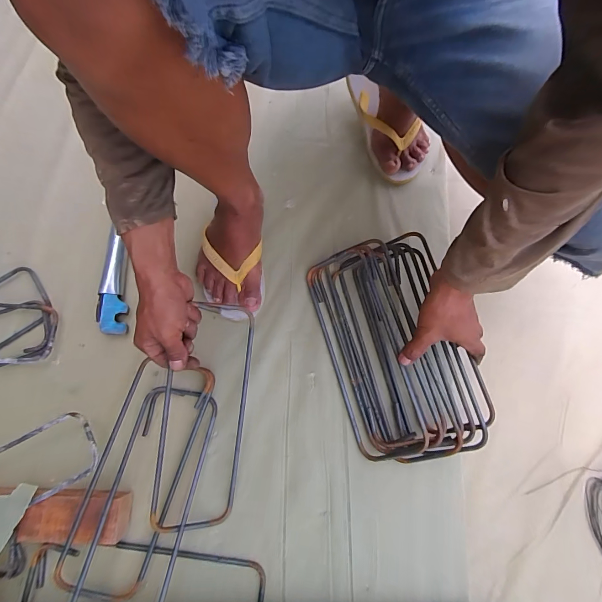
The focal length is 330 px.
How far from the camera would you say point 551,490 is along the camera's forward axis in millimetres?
465

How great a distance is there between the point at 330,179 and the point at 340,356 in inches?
13.35

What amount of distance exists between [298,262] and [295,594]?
1.523 ft

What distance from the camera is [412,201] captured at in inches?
23.67

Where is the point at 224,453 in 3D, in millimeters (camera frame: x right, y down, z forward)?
(-110, 219, 478)

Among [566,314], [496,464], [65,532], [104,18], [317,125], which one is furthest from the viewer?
[317,125]

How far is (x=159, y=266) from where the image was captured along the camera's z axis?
377mm

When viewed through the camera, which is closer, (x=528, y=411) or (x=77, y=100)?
(x=77, y=100)

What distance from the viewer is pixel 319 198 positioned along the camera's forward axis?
24.10 inches

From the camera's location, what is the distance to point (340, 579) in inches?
17.12

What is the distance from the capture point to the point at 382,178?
2.041ft

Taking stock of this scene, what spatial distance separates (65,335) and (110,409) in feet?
0.45

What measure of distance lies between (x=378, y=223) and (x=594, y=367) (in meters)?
0.41

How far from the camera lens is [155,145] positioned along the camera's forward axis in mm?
281

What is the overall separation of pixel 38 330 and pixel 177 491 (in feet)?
1.08

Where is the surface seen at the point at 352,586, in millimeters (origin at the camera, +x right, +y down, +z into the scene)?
(68, 371, 433)

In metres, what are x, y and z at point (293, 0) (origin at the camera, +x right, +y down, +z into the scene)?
(-0.005, -0.229, 0.253)

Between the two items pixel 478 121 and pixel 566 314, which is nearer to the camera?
pixel 478 121

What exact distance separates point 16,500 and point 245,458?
11.32 inches

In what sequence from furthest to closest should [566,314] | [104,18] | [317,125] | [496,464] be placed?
[317,125] > [566,314] > [496,464] > [104,18]

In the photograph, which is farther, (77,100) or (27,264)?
(27,264)

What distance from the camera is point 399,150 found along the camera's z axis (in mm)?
593

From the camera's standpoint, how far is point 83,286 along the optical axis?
0.56m
